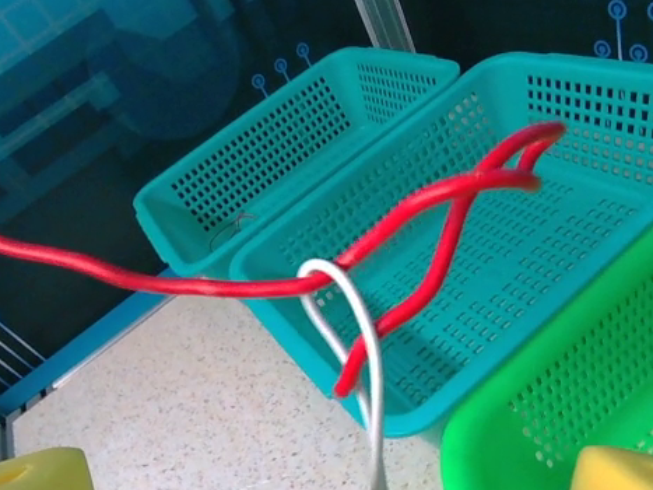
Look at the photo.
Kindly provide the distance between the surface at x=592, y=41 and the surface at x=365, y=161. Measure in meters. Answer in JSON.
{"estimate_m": 0.242}
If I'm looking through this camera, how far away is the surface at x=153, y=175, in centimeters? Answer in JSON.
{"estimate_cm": 70.5}
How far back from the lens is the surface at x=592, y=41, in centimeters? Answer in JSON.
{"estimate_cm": 52.2}
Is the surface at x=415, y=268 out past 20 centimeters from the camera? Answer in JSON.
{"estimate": true}
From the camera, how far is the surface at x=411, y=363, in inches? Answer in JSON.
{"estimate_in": 17.6}
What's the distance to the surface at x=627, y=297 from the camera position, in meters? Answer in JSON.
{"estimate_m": 0.318}
